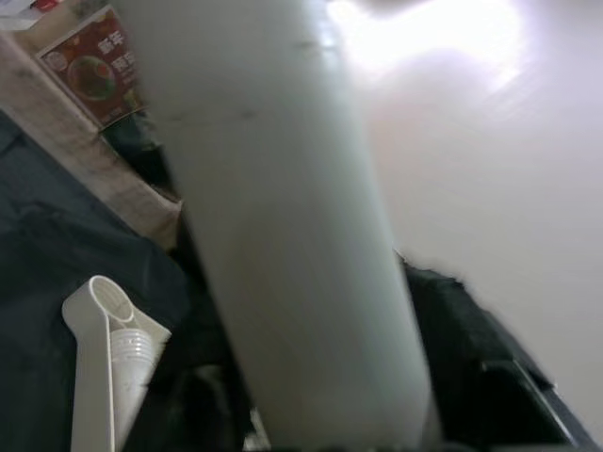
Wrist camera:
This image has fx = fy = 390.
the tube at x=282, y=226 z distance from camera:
5.4 centimeters
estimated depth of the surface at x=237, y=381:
6.4 centimeters
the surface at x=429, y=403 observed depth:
6.2 centimeters
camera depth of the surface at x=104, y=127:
85.2 centimeters
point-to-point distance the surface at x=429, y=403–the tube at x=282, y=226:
3.7 centimeters
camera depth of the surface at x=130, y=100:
86.5 centimeters
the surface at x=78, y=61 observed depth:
80.3 centimeters
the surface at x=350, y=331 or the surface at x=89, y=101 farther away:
The surface at x=89, y=101
